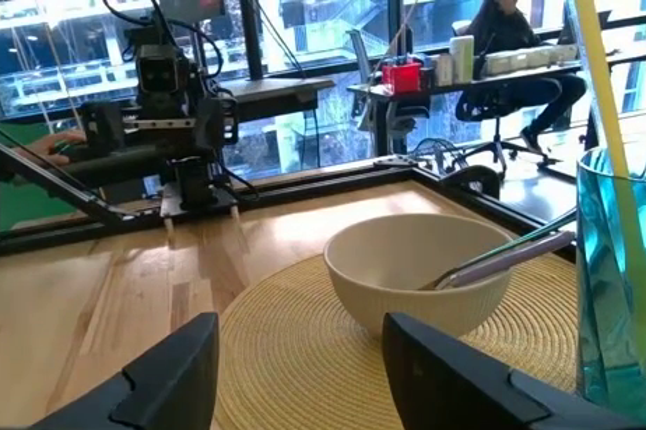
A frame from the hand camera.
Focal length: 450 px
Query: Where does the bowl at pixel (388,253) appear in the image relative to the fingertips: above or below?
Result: Above.
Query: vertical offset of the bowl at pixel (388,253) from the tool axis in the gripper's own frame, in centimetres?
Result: Down: 9.6 cm.
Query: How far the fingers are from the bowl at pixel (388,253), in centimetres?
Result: 33.9 cm.
